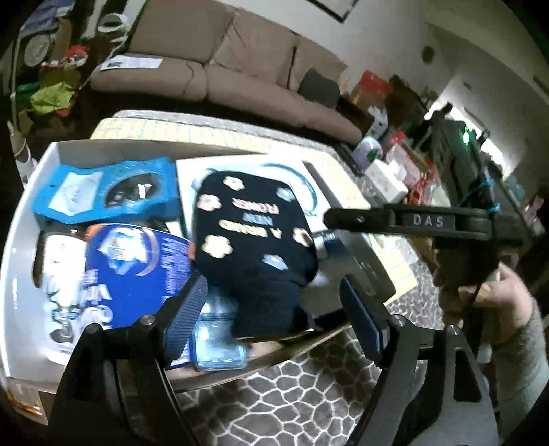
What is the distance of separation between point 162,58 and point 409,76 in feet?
9.943

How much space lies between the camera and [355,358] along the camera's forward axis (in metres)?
0.262

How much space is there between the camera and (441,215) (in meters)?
0.104

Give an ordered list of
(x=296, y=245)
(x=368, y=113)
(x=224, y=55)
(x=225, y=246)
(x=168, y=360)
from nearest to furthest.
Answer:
(x=168, y=360), (x=225, y=246), (x=296, y=245), (x=224, y=55), (x=368, y=113)

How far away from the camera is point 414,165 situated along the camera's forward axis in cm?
66.1

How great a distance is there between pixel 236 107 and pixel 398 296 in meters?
1.056

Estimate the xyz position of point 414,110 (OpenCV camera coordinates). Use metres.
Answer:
(1.870, -1.451, 2.041)

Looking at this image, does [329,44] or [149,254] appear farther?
[329,44]

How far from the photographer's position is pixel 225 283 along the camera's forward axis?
0.155 metres

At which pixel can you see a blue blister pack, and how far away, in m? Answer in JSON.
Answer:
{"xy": [103, 192], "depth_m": 0.158}

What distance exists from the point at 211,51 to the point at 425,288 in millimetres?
1686

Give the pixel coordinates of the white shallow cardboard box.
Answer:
[21, 213]

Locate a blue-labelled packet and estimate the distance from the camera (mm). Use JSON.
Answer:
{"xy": [134, 268], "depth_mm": 110}

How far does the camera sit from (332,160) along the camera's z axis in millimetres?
728

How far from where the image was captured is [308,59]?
130.7 cm

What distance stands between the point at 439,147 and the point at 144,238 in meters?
0.246

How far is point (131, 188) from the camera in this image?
173mm

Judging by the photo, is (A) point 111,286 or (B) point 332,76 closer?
(A) point 111,286

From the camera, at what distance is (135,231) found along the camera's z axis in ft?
0.383

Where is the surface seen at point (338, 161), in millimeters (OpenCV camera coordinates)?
(256, -231, 771)
